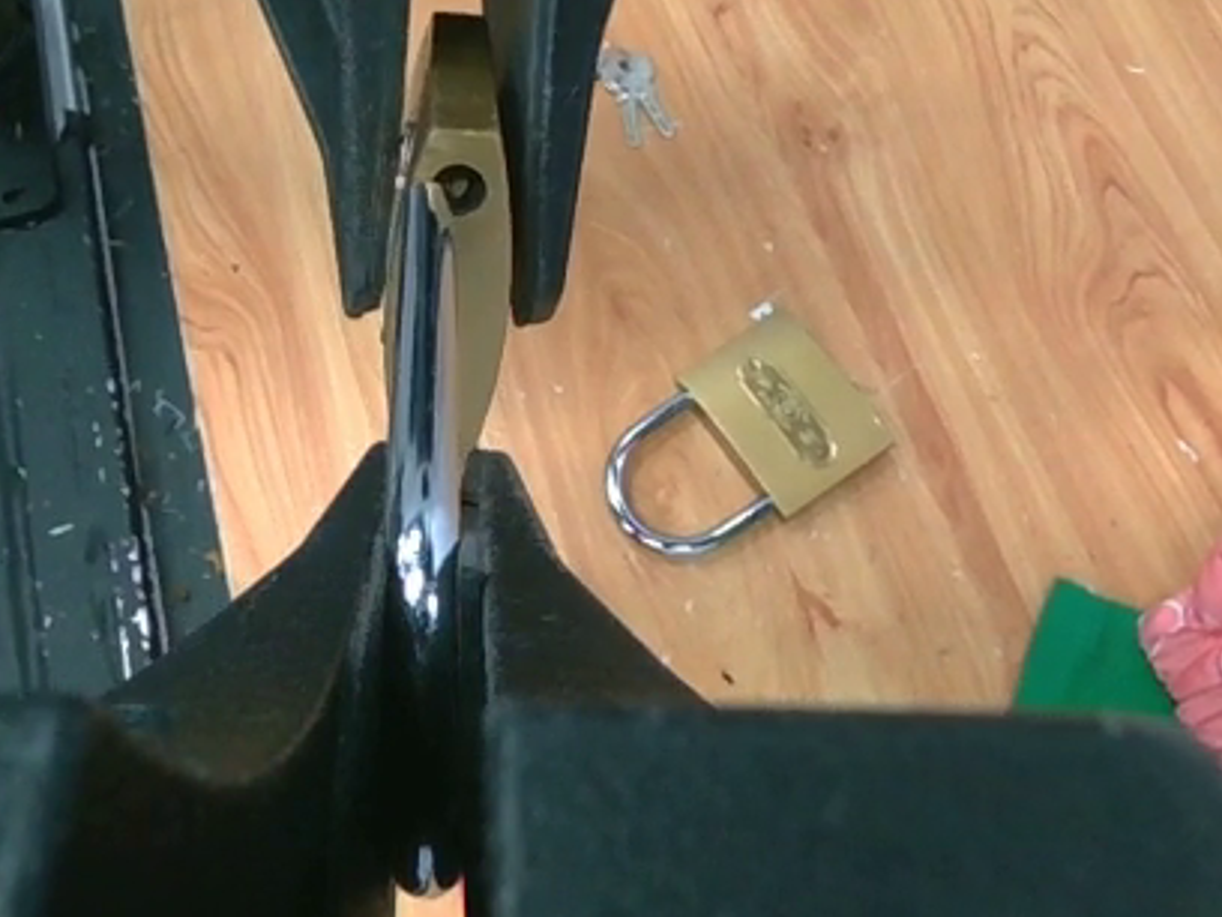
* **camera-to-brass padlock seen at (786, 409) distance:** 0.470 meters
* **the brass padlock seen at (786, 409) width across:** 0.061 meters
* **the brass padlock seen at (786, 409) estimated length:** 0.096 meters
